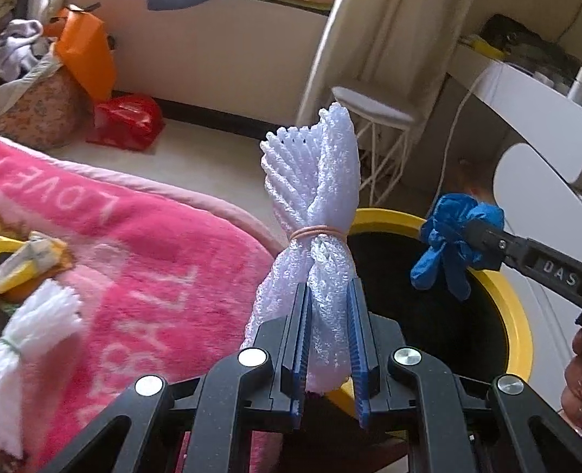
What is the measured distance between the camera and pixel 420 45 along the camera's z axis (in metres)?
1.068

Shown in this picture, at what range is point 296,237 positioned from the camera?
147 mm

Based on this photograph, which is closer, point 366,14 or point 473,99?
point 366,14

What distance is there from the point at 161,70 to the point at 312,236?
5.084ft

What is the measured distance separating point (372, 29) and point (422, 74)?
10.84 inches

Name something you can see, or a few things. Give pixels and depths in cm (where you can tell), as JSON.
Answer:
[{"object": "white foam net", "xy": [311, 250]}, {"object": "pink blanket", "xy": [151, 261], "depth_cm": 29.1}, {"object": "yellow wrapper", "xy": [7, 258]}]

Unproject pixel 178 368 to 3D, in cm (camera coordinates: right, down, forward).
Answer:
(-8.5, 9.8, 22.6)

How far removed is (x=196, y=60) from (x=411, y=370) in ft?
5.078

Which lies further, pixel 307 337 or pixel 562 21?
pixel 562 21

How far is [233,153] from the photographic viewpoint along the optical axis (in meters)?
1.413

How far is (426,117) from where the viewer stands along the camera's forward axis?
124.4 centimetres

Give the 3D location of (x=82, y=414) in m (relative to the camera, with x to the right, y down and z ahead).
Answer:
(-0.144, 0.122, 0.171)

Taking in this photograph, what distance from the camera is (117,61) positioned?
130.2 centimetres

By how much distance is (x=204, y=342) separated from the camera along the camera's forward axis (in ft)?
0.818

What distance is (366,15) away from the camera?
3.249ft

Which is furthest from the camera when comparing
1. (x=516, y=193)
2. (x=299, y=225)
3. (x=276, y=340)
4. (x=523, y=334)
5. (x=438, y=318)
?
(x=516, y=193)

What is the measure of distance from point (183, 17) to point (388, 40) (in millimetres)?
879

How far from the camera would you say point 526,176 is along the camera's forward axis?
593 millimetres
